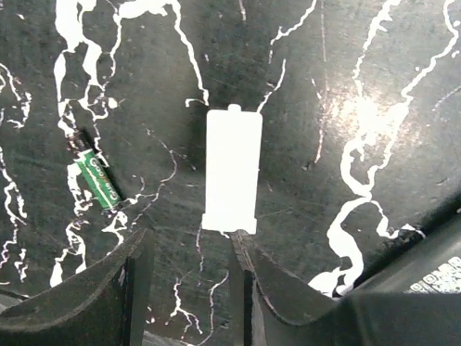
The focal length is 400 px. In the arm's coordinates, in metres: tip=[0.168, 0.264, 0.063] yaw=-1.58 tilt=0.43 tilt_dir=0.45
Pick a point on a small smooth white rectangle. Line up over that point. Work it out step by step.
Small smooth white rectangle: at (232, 170)
Where the gripper would land: (211, 179)
Error right in the image ≈ 0.010 m
Error up in the image ≈ 0.005 m
Image right, in the arm's axes = (cos(yaw), sin(yaw)) = (cos(-1.58), sin(-1.58)) = (-0.009, -1.000)
Image up, in the arm's axes = (-sin(yaw), cos(yaw)) = (1.000, -0.009)
Move = error right × image right + error up × image up = 0.010 × (-0.009, -1.000) + 0.005 × (1.000, -0.009) = (0.005, -0.010) m
Goal = tip + move = (0.168, 0.264) + (0.005, -0.010) = (0.173, 0.254) m
Length of the move = √(0.005² + (-0.010)²) = 0.011 m
Already lined up (within 0.02 m)? 0.011 < 0.02, so yes
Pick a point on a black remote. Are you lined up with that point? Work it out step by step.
Black remote: at (455, 261)
Where the gripper would land: (211, 179)
Error right in the image ≈ 0.113 m
Error up in the image ≈ -0.026 m
Image right, in the arm's axes = (cos(yaw), sin(yaw)) = (cos(-1.58), sin(-1.58)) = (-0.009, -1.000)
Image up, in the arm's axes = (-sin(yaw), cos(yaw)) = (1.000, -0.009)
Move = error right × image right + error up × image up = 0.113 × (-0.009, -1.000) + (-0.026) × (1.000, -0.009) = (-0.027, -0.113) m
Goal = tip + move = (0.168, 0.264) + (-0.027, -0.113) = (0.141, 0.151) m
Length of the move = √((-0.027)² + (-0.113)²) = 0.116 m
Lined up (within 0.02 m)? 0.116 ≥ 0.02, so no
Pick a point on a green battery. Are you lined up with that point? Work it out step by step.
Green battery: at (96, 179)
Where the gripper would land: (211, 179)
Error right in the image ≈ -0.055 m
Error up in the image ≈ -0.002 m
Image right, in the arm's axes = (cos(yaw), sin(yaw)) = (cos(-1.58), sin(-1.58)) = (-0.009, -1.000)
Image up, in the arm's axes = (-sin(yaw), cos(yaw)) = (1.000, -0.009)
Move = error right × image right + error up × image up = -0.055 × (-0.009, -1.000) + (-0.002) × (1.000, -0.009) = (-0.002, 0.055) m
Goal = tip + move = (0.168, 0.264) + (-0.002, 0.055) = (0.166, 0.319) m
Length of the move = √((-0.002)² + 0.055²) = 0.055 m
Lined up (within 0.02 m)? 0.055 ≥ 0.02, so no
